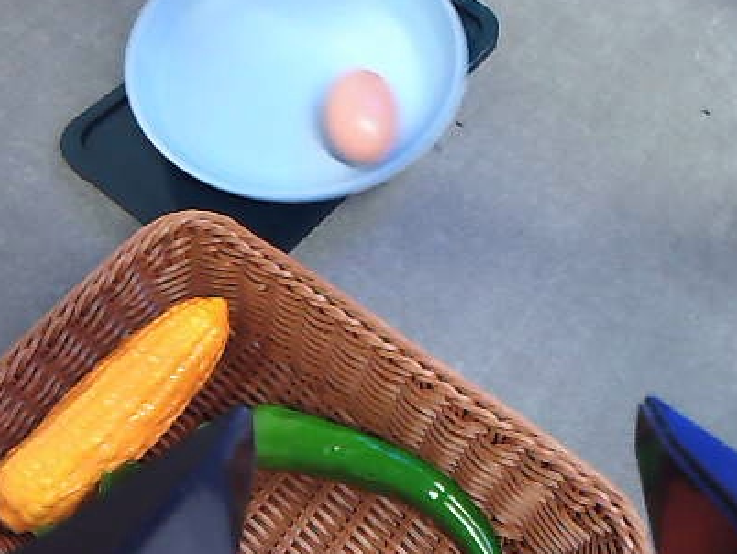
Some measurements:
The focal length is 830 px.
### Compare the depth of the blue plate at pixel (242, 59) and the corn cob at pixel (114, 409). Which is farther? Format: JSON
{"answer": "blue plate"}

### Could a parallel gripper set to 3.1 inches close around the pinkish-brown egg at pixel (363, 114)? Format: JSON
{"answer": true}

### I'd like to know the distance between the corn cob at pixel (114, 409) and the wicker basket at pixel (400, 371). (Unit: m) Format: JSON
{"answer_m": 0.135}

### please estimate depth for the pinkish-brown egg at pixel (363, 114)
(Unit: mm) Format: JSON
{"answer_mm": 518}

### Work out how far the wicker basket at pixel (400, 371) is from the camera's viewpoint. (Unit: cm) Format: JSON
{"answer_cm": 41.0}

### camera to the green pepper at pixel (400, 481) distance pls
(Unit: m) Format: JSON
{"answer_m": 0.402}

